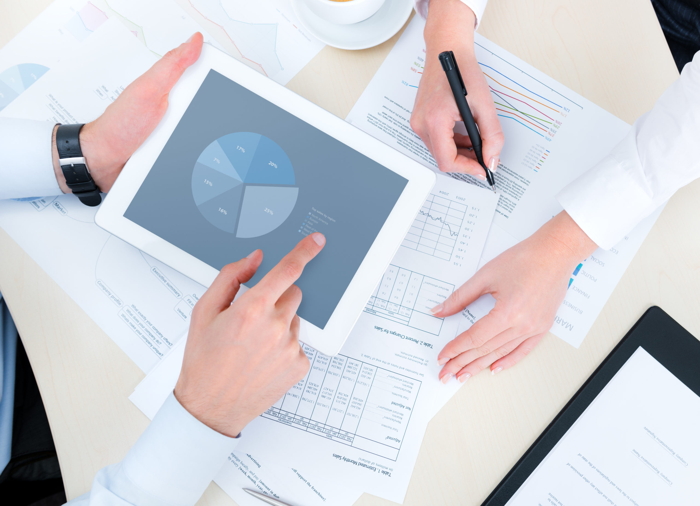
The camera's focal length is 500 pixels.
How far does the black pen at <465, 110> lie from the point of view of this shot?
41.0 centimetres
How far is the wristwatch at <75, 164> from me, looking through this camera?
42.2 centimetres
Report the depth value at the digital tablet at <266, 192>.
39.1 centimetres
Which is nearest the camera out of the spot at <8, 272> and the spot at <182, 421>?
The spot at <182, 421>
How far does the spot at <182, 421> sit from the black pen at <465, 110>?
32.9 centimetres
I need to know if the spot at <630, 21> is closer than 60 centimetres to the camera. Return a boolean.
True
